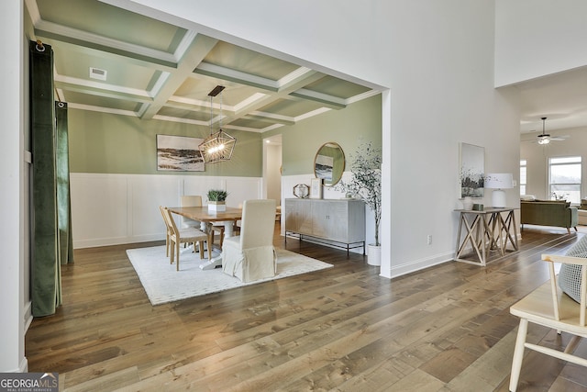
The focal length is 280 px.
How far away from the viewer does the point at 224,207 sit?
4336 millimetres

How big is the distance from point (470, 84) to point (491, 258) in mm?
2815

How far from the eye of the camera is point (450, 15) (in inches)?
168

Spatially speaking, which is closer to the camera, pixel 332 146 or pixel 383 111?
pixel 383 111

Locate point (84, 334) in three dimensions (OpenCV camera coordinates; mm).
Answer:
(-1582, 1050, 2158)

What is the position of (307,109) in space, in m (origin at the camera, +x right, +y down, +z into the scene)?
(0.29, -1.76, 5.82)

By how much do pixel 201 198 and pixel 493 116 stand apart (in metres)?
5.86

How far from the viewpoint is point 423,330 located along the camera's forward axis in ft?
7.22

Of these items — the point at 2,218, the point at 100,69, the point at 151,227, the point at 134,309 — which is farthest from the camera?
the point at 151,227

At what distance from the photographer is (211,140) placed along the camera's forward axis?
478 cm

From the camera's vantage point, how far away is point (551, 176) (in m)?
9.79

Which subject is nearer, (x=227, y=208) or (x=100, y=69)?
(x=100, y=69)

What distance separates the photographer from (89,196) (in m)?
5.39

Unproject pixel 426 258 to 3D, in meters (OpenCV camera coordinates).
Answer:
(1.86, 0.87, 3.97)

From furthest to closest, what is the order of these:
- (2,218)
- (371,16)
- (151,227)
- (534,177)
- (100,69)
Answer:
1. (534,177)
2. (151,227)
3. (100,69)
4. (371,16)
5. (2,218)

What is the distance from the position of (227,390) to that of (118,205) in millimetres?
5234

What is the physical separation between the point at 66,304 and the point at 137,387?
1.74 metres

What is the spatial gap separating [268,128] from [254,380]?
20.8 feet

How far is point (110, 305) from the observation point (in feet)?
8.84

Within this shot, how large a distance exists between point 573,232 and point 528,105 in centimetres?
330

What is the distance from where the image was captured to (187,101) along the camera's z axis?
5238mm

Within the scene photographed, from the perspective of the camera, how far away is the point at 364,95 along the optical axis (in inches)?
192

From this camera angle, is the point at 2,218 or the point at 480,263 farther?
the point at 480,263
